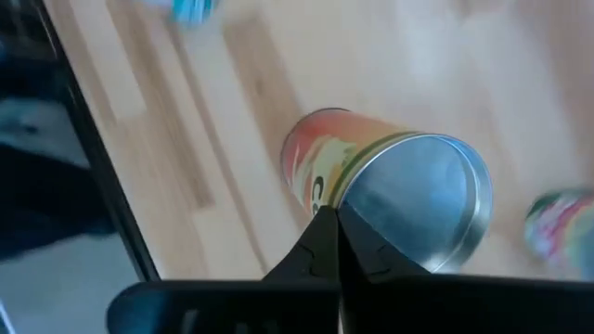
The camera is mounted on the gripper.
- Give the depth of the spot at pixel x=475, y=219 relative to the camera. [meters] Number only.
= 0.135
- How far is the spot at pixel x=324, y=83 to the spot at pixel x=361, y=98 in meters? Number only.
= 0.033
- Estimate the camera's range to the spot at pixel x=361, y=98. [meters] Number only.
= 0.244
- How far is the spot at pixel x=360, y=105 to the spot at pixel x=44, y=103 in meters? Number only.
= 0.291
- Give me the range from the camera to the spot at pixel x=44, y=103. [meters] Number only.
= 0.278
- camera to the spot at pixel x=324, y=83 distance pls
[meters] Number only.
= 0.247
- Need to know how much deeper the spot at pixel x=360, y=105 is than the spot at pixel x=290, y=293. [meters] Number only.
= 0.210
